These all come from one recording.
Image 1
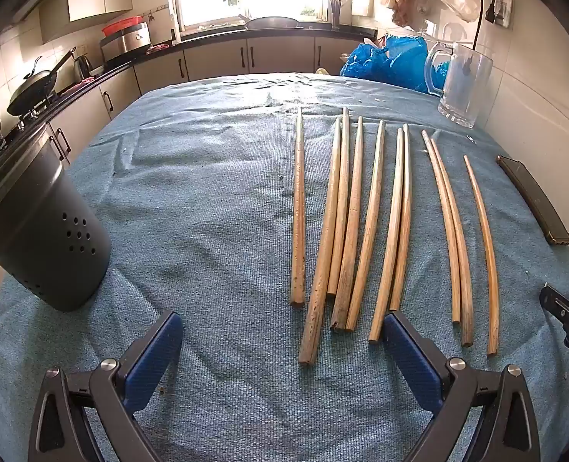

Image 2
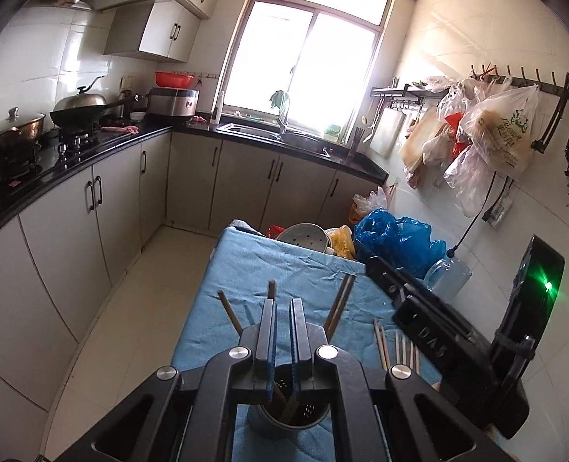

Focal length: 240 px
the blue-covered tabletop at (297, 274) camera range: 20.9 inches
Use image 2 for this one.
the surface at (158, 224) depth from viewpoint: 60.6 inches
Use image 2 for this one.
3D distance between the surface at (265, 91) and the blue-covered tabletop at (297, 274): 70.2 inches
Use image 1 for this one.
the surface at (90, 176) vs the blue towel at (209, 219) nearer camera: The blue towel at (209, 219)
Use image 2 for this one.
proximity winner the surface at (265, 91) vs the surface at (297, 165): The surface at (297, 165)
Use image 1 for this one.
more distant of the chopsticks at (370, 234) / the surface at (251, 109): The surface at (251, 109)
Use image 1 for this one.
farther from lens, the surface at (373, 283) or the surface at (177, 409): The surface at (373, 283)
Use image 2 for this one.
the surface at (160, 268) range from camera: 51.0 inches
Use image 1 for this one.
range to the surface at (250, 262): 5.2 inches
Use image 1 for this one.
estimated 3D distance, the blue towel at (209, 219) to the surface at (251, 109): 7.4 inches
